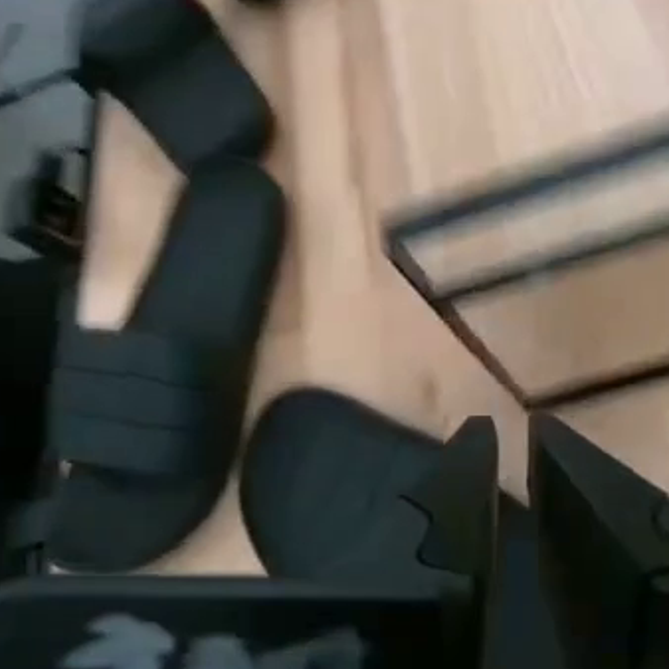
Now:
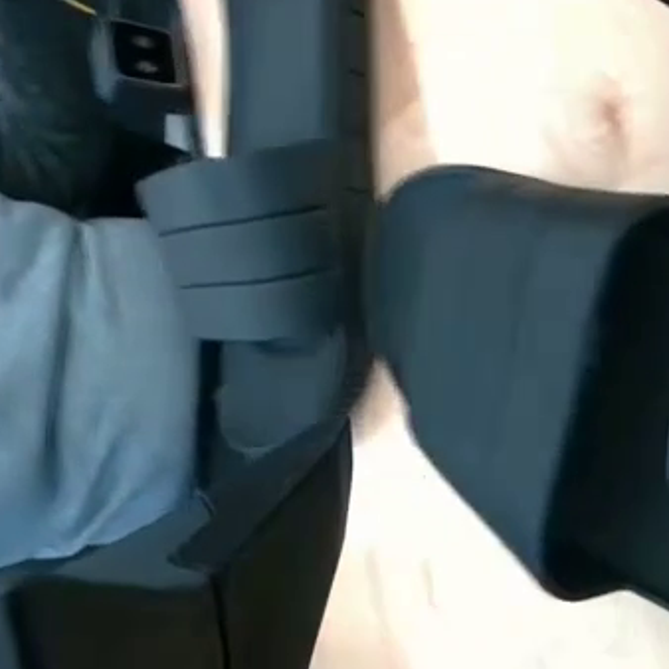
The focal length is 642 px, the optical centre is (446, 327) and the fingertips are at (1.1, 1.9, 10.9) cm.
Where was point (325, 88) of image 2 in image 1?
[240, 312]
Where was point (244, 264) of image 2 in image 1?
[147, 413]
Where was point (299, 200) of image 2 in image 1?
[203, 381]
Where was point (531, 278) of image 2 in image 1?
[384, 472]
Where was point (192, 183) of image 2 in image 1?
[123, 344]
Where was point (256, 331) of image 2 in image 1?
[150, 465]
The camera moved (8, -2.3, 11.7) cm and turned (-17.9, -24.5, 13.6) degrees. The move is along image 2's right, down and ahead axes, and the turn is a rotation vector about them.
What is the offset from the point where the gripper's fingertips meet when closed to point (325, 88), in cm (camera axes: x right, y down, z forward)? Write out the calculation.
In image 1: (240, 312)
Lens distortion: small
With the camera's turn undone = (240, 312) rotated by (17.9, 24.5, -13.6) degrees = (496, 125)
Parallax in x = 496 − 325 = 171 px
Pixels from centre = 496 − 446 = 50 px
Depth = (focal length × move right − pixels from centre × move ahead) ÷ parallax = (642 × 8 − 50 × 11.7) ÷ 171 = (5136 − 585) ÷ 171 = 4551 ÷ 171 = 26.6 cm
Right of the camera = (x − centre x) × depth ÷ focal length = (325 − 446) × 26.6 ÷ 642 = -5.0 cm
Down from the camera = (y − centre y) × depth ÷ focal length = (88 − 327) × 26.6 ÷ 642 = -9.9 cm
Offset = (right, down, depth) − fingertips = (-5.0, -9.9, 26.6) − (1.1, 1.9, 10.9) = (-6.1, -11.8, 15.7) cm
Between the fingers? no
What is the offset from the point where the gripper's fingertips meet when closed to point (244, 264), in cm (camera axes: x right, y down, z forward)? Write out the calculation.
In image 1: (147, 413)
Lens distortion: small
With the camera's turn undone = (147, 413) rotated by (17.9, 24.5, -13.6) degrees = (443, 242)
Parallax in x = 443 − 244 = 199 px
Pixels from centre = 443 − 446 = -3 px
Depth = (focal length × move right − pixels from centre × move ahead) ÷ parallax = (642 × 8 − (-3) × 11.7) ÷ 199 = (5136 − (-35.1)) ÷ 199 = 5171.1 ÷ 199 = 26.0 cm
Right of the camera = (x − centre x) × depth ÷ focal length = (244 − 446) × 26.0 ÷ 642 = -8.2 cm
Down from the camera = (y − centre y) × depth ÷ focal length = (264 − 327) × 26.0 ÷ 642 = -2.6 cm
Offset = (right, down, depth) − fingertips = (-8.2, -2.6, 26.0) − (1.1, 1.9, 10.9) = (-9.3, -4.5, 15.1) cm
Between the fingers? no
